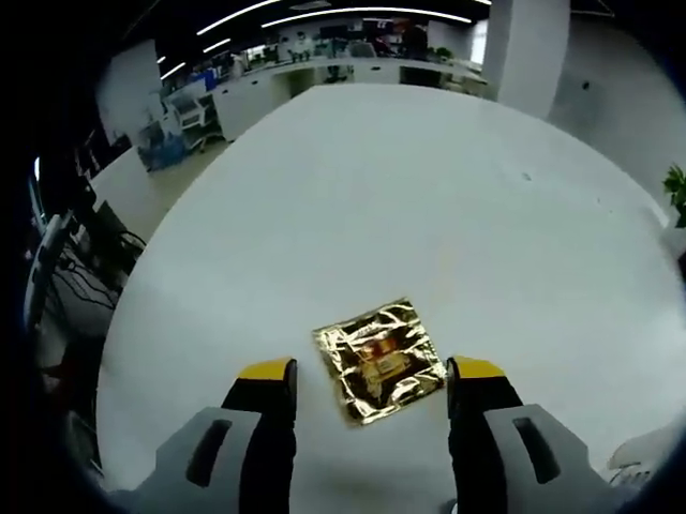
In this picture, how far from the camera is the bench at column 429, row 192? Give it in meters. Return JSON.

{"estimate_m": 0.212}

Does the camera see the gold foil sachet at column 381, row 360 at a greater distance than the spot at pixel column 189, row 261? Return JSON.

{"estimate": false}

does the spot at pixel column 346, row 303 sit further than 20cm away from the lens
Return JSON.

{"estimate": false}

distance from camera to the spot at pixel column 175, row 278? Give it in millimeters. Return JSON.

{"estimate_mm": 157}

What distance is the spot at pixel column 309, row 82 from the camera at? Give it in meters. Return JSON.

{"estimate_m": 2.159}

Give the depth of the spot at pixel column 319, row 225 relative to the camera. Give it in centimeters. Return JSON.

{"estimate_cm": 18.7}

